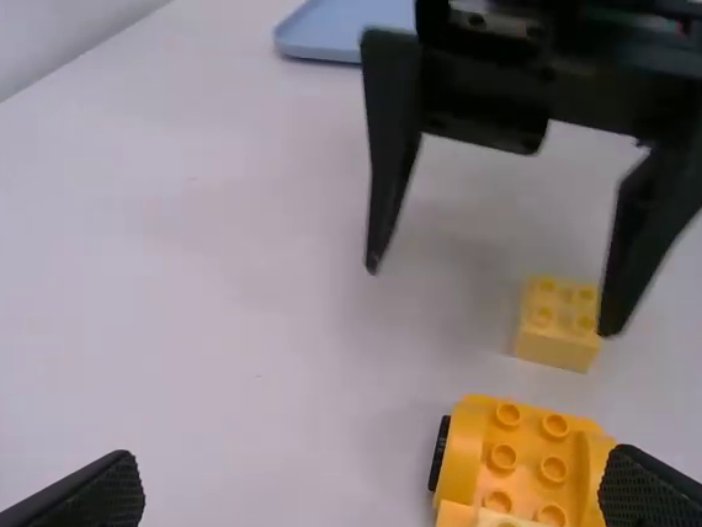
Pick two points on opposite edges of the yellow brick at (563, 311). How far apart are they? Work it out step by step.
Actual size ≈ 3.9 cm
Endpoints: (553, 365), (570, 280)
Apparent size = √((570 - 553)² + (365 - 280)²) = 87 px
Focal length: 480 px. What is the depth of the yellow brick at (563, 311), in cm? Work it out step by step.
Distance from the camera = focal length · actual size / apparent size = 480 · 3.9 / 87 = 21.5 cm
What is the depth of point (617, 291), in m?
0.160
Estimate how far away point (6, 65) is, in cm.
39.9
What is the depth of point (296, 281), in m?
0.246
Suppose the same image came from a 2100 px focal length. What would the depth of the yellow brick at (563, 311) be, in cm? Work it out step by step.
Distance from the camera = focal length · actual size / apparent size = 2100 · 3.9 / 87 = 94.1 cm
